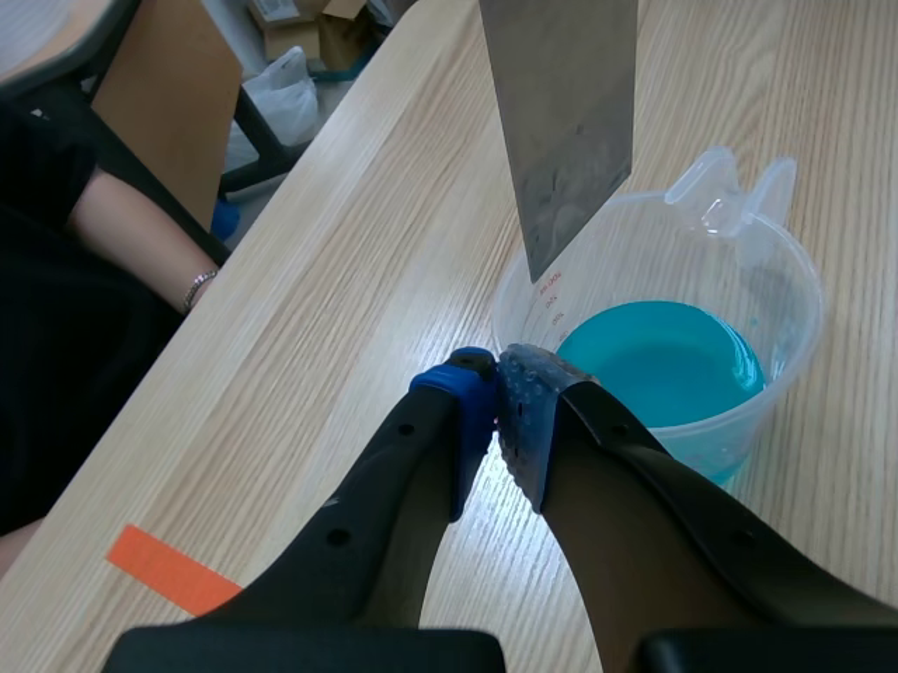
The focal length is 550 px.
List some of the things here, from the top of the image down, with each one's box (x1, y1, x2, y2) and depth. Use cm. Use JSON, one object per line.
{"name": "cardboard box", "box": [257, 0, 375, 73], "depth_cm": 187.7}
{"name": "white plastic bag", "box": [224, 46, 317, 171], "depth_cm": 181.9}
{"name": "clear plastic measuring cup", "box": [492, 147, 824, 482], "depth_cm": 19.2}
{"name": "orange tape strip", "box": [107, 524, 241, 616], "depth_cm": 26.5}

